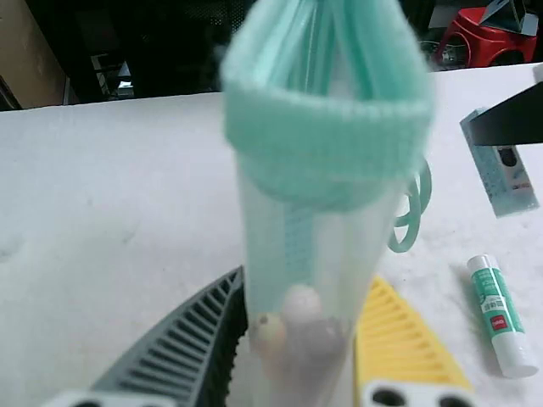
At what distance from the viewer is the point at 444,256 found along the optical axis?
29.4 cm

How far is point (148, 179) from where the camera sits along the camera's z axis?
34.9 centimetres

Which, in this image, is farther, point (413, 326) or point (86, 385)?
point (86, 385)

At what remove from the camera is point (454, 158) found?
381 millimetres

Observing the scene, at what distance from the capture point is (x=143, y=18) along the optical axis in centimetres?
51.6

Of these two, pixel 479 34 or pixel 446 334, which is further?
pixel 479 34

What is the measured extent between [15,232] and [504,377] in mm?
357

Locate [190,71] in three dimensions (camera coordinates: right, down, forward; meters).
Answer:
(-0.123, -0.201, 0.581)

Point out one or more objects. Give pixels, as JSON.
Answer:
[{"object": "pouch", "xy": [327, 144]}]

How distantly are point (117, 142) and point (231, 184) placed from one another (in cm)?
13.3

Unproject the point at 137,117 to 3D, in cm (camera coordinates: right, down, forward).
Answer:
(-14.7, -9.5, 42.0)

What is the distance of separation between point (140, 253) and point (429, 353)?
0.790 feet

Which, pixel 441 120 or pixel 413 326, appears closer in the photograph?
pixel 413 326

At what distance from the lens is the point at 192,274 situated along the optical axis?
27.8cm

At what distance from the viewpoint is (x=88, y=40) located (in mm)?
1403

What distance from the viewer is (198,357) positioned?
3.50 inches

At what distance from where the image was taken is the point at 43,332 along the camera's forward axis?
243 mm

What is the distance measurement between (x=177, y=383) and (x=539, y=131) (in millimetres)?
164
